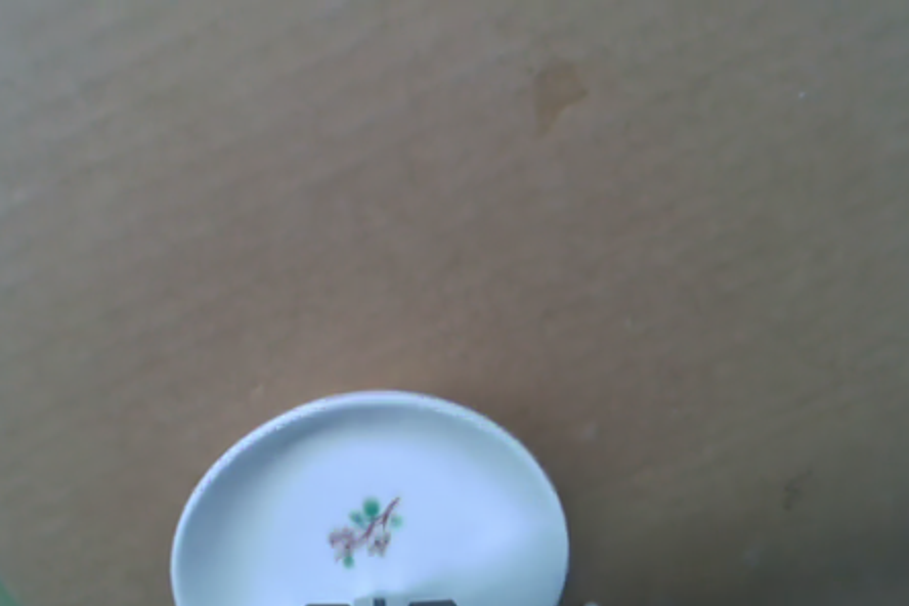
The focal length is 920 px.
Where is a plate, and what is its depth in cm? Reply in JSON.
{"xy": [379, 500], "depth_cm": 23.3}
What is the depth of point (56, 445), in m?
0.24
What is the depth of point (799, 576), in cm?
28.0
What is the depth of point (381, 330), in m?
0.23
